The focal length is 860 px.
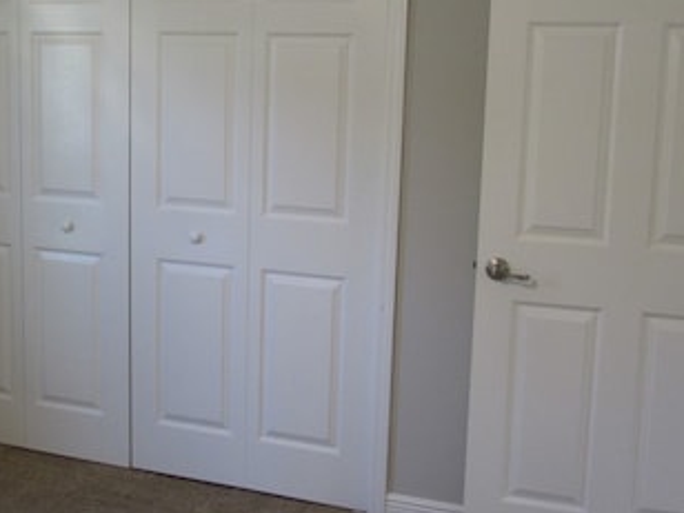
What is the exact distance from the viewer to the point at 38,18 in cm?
289

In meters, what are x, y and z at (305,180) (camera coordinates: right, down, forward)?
(-0.12, -0.24, 2.77)

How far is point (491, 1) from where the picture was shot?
242cm

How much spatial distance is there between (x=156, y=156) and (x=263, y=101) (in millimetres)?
430

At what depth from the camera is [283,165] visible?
2781 millimetres

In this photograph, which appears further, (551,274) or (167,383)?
(167,383)

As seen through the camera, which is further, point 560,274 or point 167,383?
point 167,383

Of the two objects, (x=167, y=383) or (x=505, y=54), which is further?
(x=167, y=383)

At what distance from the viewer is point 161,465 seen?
10.1 ft

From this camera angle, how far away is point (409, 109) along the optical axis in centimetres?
263

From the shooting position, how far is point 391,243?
2.71 m

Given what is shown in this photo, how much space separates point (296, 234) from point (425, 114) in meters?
0.57

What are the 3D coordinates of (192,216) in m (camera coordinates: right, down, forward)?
(-0.51, -0.14, 2.89)

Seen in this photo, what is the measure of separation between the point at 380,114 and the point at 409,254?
442mm

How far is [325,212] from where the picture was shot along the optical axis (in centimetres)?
278

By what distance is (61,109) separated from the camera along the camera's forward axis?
2926 millimetres

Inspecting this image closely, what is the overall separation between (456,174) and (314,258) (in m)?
0.53

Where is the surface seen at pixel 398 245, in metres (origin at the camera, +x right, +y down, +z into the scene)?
(0.17, -0.04, 2.71)

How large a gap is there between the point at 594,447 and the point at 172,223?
1.48 meters

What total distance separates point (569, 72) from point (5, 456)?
2.37 metres

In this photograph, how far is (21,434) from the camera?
321 cm
